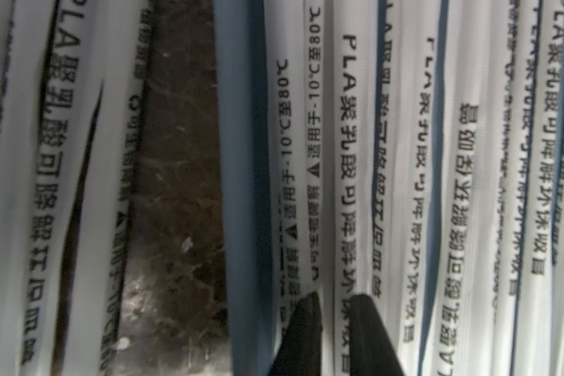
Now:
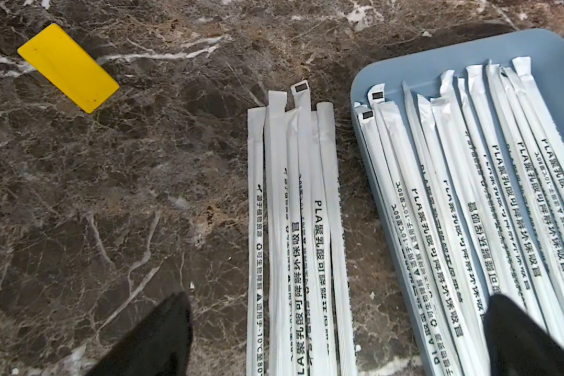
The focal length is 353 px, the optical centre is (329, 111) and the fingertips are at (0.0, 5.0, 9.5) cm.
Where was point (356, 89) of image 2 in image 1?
out of view
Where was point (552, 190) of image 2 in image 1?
out of view
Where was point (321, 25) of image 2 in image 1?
out of view
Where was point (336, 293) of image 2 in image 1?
[81, 228]
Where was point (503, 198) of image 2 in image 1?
[535, 113]
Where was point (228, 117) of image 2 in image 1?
out of view
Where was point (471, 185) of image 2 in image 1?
[483, 67]
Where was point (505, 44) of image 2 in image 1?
out of view
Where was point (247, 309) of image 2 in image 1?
out of view
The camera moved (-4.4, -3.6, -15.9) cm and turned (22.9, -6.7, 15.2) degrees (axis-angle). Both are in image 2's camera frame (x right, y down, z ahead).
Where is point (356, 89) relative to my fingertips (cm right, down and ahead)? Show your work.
Same point in image 1: out of view, so can't triangulate
Depth ≈ 27.0 cm
Right of the camera ≈ 2.1 cm
Down from the camera ≈ -1.5 cm
Offset = (right, down, depth) - fingertips = (2.1, -1.5, 27.0) - (0.0, 5.0, 9.5) = (2.1, -6.5, 17.5) cm
Between the fingers? no
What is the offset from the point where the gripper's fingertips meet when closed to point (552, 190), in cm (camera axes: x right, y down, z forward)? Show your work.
Same point in image 1: out of view, so can't triangulate
Depth ≈ 26.9 cm
Right of the camera ≈ 17.1 cm
Down from the camera ≈ 5.7 cm
Offset = (right, down, depth) - fingertips = (17.1, 5.7, 26.9) - (0.0, 5.0, 9.5) = (17.1, 0.7, 17.4) cm
Between the fingers? no
